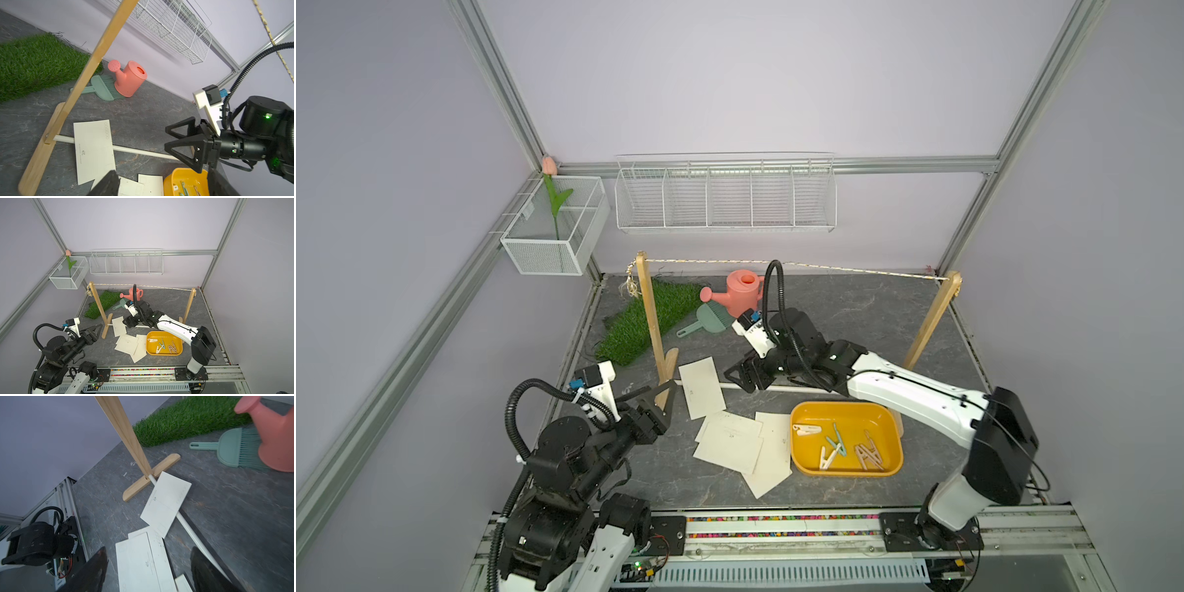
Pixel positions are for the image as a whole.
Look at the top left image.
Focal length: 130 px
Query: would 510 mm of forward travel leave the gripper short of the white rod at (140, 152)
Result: no
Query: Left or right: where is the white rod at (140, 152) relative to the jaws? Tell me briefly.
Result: Hmm, left.
